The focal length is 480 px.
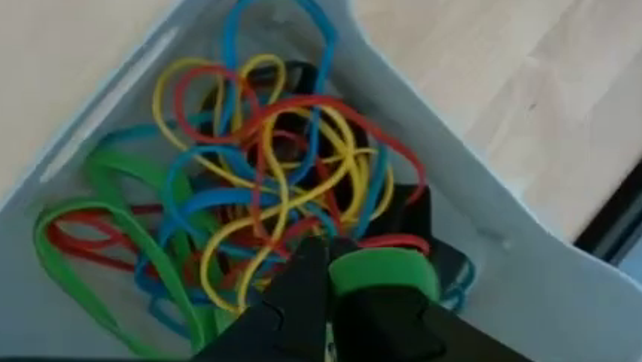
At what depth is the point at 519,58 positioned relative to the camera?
24.0cm

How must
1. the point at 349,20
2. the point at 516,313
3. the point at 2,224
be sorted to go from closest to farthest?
the point at 2,224 < the point at 349,20 < the point at 516,313

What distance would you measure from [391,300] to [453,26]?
181 mm

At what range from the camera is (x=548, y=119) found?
0.828 ft

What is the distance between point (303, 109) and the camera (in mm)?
174

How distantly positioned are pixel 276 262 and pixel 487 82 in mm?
135

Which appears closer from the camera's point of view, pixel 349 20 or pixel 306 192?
pixel 349 20

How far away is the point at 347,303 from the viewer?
0.269 ft

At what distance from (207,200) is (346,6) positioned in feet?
0.258

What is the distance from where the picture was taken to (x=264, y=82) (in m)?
0.176

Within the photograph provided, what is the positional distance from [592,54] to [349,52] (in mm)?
152

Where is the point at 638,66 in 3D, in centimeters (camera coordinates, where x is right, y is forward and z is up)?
(16.2, 26.5, 5.9)

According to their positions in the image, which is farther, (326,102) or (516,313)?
(516,313)

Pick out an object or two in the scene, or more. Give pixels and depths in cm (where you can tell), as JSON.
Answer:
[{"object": "green rubber band", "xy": [385, 264]}, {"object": "bin", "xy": [501, 200], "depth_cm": 19.2}]

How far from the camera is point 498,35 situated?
0.768 feet

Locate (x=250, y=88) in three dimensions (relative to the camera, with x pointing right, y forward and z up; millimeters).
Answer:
(-26, 173, 33)

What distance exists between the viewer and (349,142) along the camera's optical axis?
0.178 metres

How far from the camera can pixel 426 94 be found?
8.94 inches
